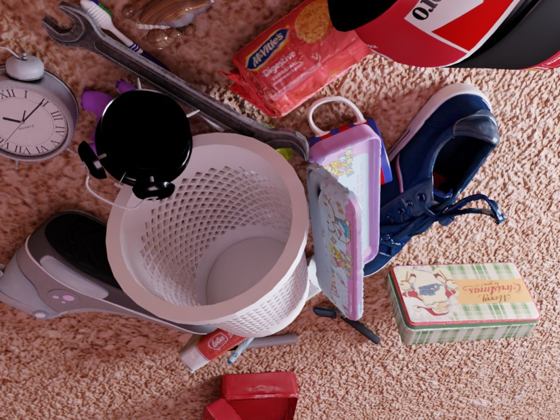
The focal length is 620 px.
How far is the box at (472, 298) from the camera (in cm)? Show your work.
Edges: (391, 307), (532, 298)
Physical size ≈ 20.1 cm
Apparent size = √((532 − 391)² + (307 − 298)²) = 141 px
Depth = focal length × physical size ÷ apparent size = 620 × 20.1 ÷ 141 = 88.4 cm
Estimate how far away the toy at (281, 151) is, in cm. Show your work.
Edges: (203, 117), (292, 156)
Physical size ≈ 11.0 cm
Apparent size = √((292 − 203)² + (156 − 117)²) = 97 px
Depth = focal length × physical size ÷ apparent size = 620 × 11.0 ÷ 97 = 70.3 cm
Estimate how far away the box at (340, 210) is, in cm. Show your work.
Edges: (353, 126), (353, 320)
Physical size ≈ 20.4 cm
Apparent size = 320 − 126 = 194 px
Depth = focal length × physical size ÷ apparent size = 620 × 20.4 ÷ 194 = 65.2 cm
